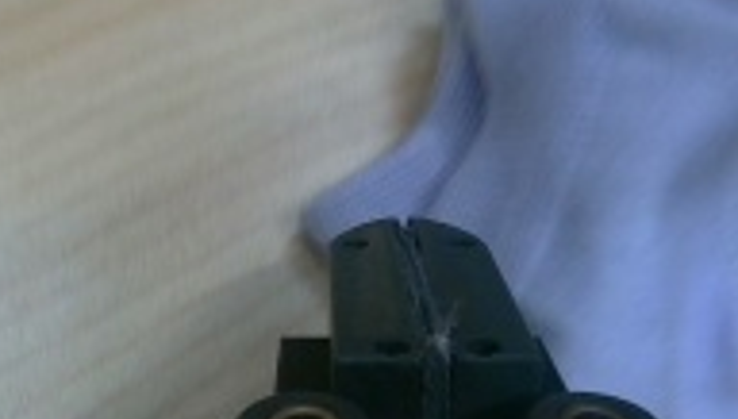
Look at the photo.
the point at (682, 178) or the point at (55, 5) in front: point at (682, 178)
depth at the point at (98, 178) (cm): 12
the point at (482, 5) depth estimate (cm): 11
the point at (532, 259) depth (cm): 10
